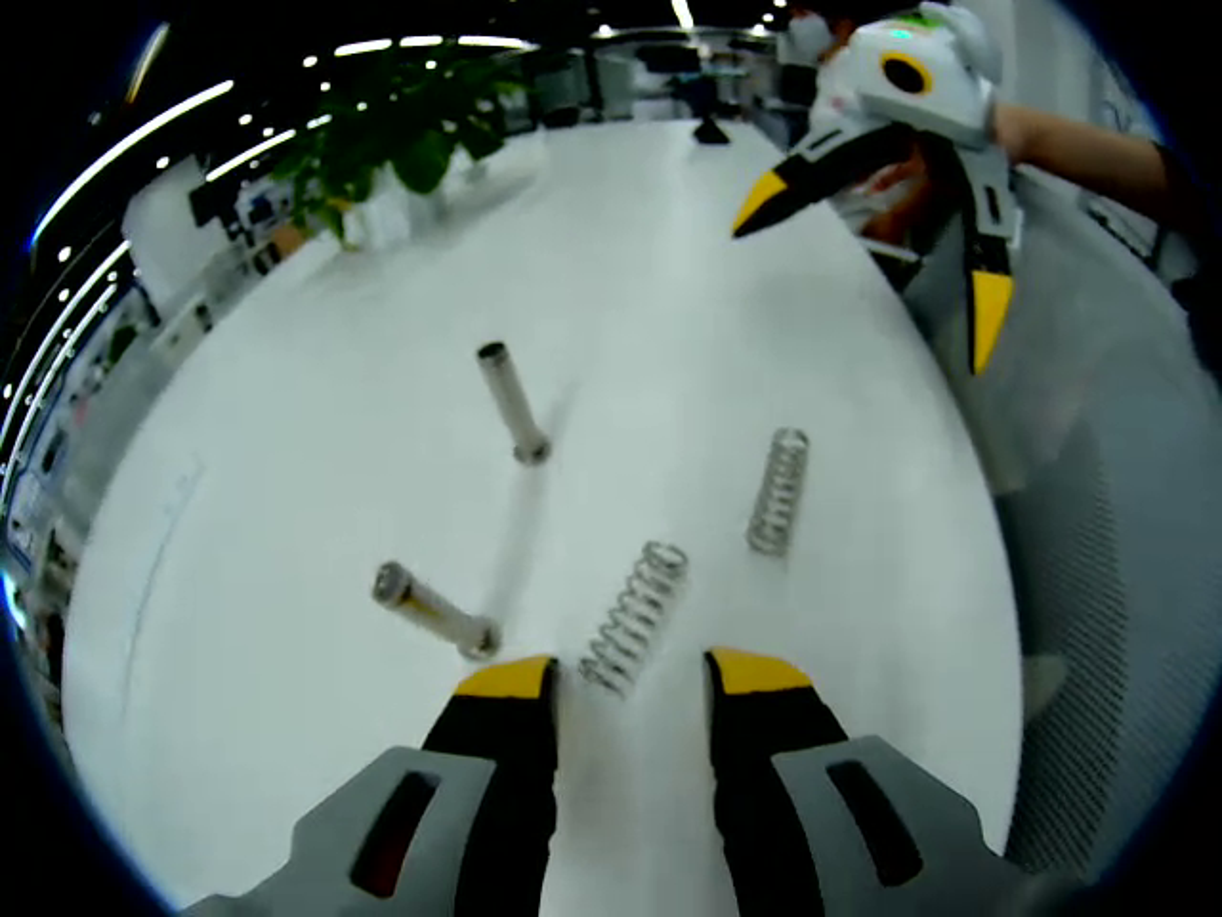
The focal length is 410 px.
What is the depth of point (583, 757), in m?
0.103
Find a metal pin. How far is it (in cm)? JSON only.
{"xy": [531, 447], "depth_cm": 17.1}
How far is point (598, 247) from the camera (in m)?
0.308
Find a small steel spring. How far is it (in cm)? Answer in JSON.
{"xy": [613, 663], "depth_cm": 12.1}
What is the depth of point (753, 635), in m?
0.122
